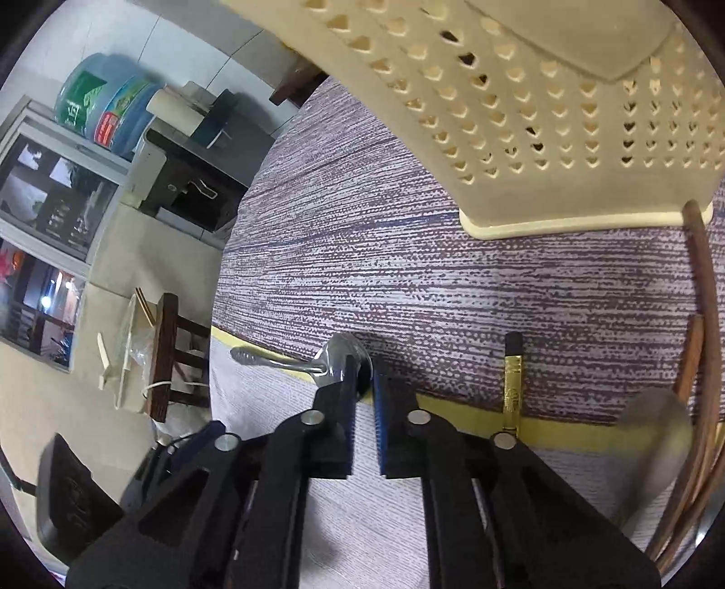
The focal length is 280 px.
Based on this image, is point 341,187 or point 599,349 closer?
point 599,349

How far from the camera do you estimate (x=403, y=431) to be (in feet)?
0.25

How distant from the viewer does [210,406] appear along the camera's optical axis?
46.1cm

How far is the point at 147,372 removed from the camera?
1.225ft

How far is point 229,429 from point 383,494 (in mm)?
157

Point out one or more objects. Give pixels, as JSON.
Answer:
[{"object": "blurred spoon", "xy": [657, 435]}]

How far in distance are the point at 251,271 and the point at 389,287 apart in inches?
6.21

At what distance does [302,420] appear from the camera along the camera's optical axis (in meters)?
0.08

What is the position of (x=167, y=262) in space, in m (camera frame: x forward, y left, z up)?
(0.799, 0.687, 0.107)

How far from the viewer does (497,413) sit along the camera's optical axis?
0.09 meters

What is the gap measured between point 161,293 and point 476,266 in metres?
0.99

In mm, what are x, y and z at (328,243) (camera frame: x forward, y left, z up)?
(179, 23, 32)

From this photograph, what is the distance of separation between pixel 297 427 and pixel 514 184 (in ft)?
0.34

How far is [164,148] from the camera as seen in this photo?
1.694 feet

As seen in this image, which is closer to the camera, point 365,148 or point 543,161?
point 543,161

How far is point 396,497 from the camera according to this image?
0.324ft

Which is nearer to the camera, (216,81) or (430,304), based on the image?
(430,304)

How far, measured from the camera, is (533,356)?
0.285ft
